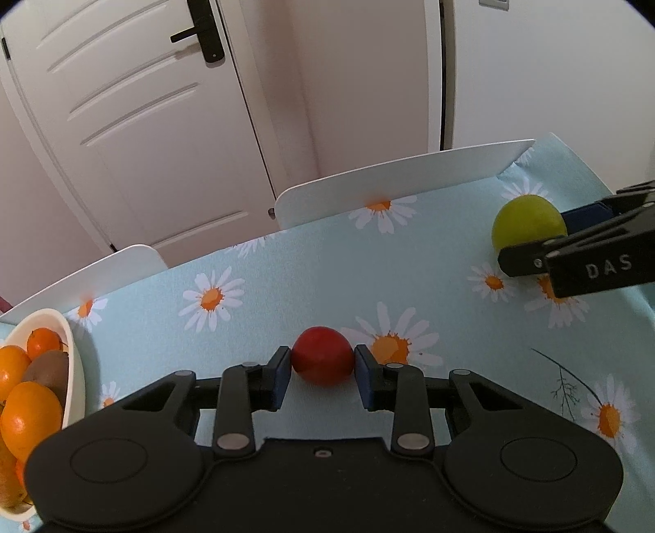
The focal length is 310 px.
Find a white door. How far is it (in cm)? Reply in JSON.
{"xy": [135, 123], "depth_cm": 80.9}
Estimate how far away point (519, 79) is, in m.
0.251
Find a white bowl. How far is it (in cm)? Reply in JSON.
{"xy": [76, 361], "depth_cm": 16.4}
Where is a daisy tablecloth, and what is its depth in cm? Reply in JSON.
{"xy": [311, 271], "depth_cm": 22.0}
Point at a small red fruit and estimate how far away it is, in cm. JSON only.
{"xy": [322, 355], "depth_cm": 14.4}
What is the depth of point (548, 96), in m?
0.271
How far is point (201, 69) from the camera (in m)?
0.753
